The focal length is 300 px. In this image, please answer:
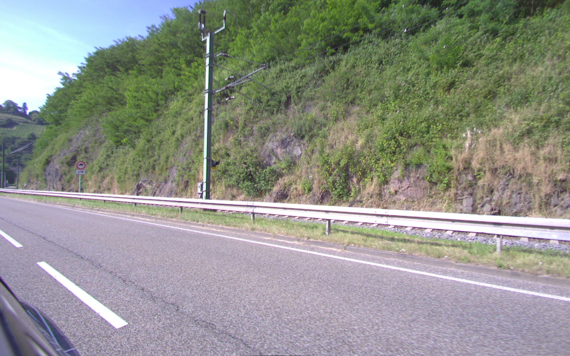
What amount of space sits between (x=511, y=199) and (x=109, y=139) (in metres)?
40.5

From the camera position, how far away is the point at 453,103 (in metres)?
14.8

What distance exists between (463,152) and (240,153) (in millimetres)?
14716

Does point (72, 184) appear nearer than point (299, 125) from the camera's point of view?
No

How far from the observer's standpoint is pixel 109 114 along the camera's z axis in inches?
1470

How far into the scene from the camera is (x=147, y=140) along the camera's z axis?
1301 inches

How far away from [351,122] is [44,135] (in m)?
74.0

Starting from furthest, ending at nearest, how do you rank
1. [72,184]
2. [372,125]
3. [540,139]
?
[72,184]
[372,125]
[540,139]

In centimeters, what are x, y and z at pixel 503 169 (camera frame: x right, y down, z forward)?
(907, -28, 1202)

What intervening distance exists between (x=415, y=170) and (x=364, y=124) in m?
4.37

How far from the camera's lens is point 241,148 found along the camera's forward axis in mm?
23515

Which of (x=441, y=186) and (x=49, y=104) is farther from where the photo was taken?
(x=49, y=104)

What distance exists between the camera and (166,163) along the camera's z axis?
3022 cm

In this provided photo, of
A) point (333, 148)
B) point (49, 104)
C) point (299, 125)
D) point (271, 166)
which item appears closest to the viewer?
point (333, 148)

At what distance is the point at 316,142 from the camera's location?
19.2m

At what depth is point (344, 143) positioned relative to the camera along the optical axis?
1778 centimetres

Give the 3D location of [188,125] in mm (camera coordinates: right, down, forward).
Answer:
(-8961, -4825, 28769)

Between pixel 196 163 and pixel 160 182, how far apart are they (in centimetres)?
621

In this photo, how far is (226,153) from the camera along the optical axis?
79.7 ft

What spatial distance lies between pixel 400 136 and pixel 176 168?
20.1 m

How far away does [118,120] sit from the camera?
37.9 m

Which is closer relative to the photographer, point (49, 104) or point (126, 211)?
point (126, 211)

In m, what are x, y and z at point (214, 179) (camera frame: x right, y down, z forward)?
(-5.44, 0.24, 24.45)
